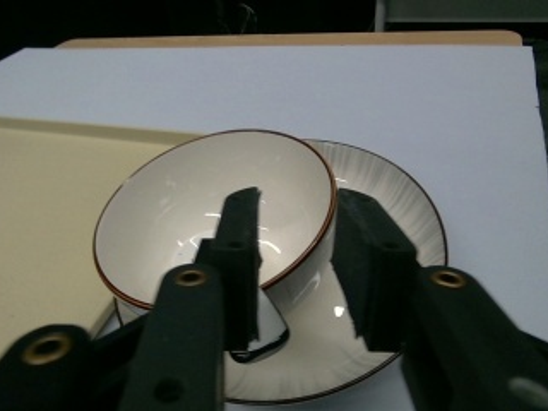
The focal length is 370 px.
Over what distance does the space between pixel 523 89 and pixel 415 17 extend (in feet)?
4.678

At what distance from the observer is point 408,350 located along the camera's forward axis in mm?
73

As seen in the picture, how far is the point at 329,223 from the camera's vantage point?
0.150 m

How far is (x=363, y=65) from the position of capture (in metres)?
0.414

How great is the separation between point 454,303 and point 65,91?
0.549 metres

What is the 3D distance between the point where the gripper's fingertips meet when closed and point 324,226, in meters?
0.038

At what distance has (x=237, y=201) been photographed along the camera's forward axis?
97 millimetres

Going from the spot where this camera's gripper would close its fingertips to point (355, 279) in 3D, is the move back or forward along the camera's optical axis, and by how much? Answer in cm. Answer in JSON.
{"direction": "back", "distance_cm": 2.8}

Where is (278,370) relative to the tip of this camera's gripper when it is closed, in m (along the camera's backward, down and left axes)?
(-0.062, 0.071, 0.004)

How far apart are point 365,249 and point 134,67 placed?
51.8cm

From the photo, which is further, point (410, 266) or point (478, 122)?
point (478, 122)

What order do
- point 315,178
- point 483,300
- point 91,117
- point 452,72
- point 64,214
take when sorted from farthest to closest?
point 91,117, point 452,72, point 64,214, point 315,178, point 483,300

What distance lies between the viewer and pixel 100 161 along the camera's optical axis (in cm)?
34.7

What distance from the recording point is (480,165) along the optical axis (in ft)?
0.897

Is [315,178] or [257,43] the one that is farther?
[257,43]

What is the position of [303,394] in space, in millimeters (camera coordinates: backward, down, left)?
(-159, 81, -13)

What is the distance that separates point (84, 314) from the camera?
22.4 cm

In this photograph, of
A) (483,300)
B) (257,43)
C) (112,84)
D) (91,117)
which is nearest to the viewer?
(483,300)

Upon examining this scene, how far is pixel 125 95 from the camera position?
0.449m

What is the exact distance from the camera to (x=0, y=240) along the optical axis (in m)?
0.287

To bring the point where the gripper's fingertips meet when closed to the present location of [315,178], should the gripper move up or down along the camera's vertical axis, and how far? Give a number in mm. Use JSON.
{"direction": "up", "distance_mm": 19}

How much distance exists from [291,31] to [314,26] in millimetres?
125

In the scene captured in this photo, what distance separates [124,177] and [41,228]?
0.076 m

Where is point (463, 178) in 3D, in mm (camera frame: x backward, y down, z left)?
(-267, -19, -134)

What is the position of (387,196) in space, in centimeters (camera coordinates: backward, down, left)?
(-23.2, -0.6, -7.0)

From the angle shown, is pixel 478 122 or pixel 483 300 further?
pixel 478 122

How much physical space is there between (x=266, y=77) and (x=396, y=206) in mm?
261
